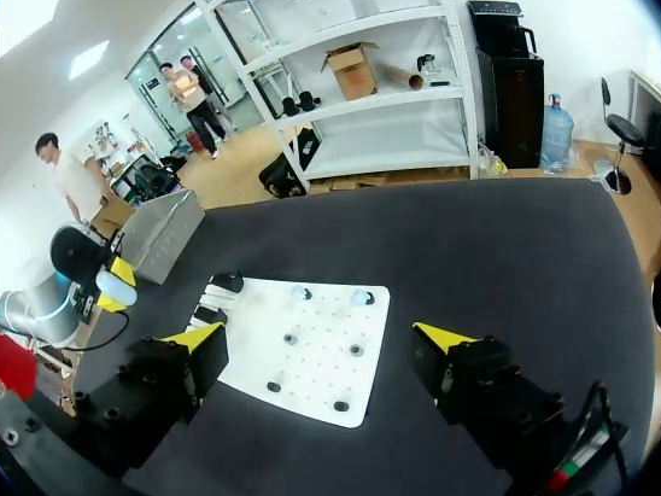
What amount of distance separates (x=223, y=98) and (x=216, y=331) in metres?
4.18

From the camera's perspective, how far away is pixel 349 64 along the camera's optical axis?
0.99m

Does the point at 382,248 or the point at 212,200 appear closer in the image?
the point at 382,248

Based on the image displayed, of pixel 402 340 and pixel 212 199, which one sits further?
pixel 212 199

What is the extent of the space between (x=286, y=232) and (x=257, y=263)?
70 mm

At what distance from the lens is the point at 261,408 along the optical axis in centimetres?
24.2

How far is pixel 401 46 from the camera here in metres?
1.16

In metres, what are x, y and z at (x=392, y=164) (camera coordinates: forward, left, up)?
(1.415, -0.366, 0.487)

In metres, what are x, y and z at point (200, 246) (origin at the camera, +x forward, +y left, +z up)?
(0.496, 0.276, 0.001)

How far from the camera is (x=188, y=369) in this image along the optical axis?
0.225 ft

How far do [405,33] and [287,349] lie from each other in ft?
5.55

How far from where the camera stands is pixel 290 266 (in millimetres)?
366

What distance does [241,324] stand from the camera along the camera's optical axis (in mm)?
324

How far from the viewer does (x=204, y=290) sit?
0.40 m

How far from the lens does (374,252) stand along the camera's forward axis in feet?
1.07

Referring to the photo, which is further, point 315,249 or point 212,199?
point 212,199

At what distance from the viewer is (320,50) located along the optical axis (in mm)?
1292

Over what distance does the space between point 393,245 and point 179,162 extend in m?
4.52

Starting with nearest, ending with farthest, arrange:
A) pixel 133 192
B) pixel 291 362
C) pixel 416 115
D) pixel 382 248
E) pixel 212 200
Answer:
pixel 291 362, pixel 382 248, pixel 416 115, pixel 212 200, pixel 133 192

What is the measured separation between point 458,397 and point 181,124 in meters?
4.86

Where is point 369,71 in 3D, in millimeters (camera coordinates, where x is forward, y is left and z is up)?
(1064, -204, 894)

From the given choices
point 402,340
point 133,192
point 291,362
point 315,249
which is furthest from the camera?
point 133,192

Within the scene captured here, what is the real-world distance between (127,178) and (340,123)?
2789 millimetres
